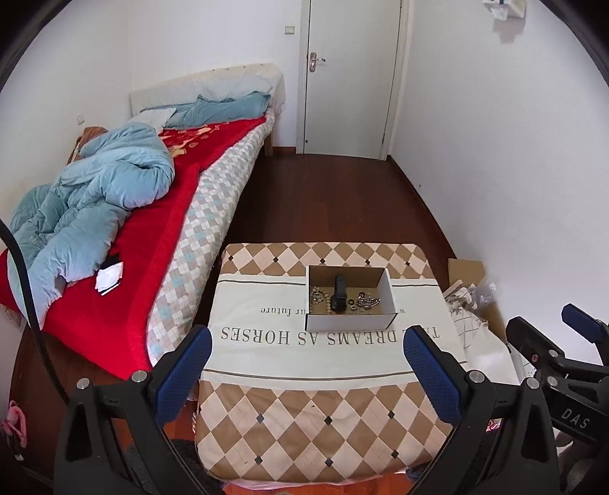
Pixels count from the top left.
Is the dark wood floor at 324,198 located more distant from the camera compared to the white cardboard box at 348,322?
Yes
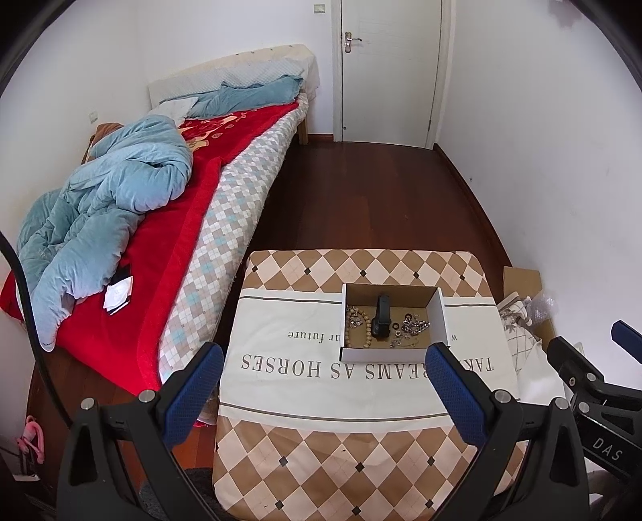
Is the box at 391,354 located more distant from the camera compared to pixel 281,216?
No
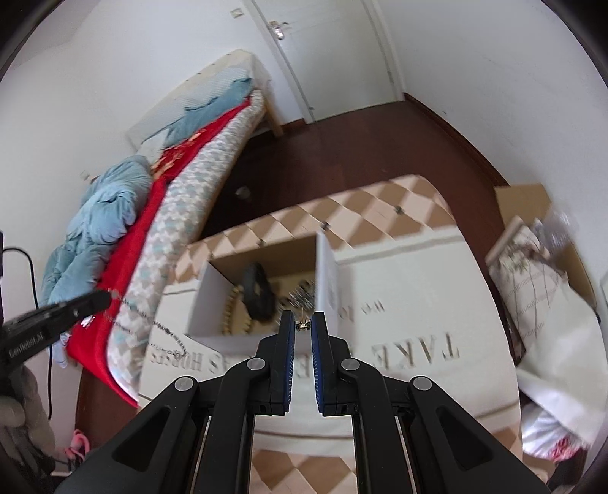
Is pixel 256,441 located more distant from the camera compared to pixel 423,232?
No
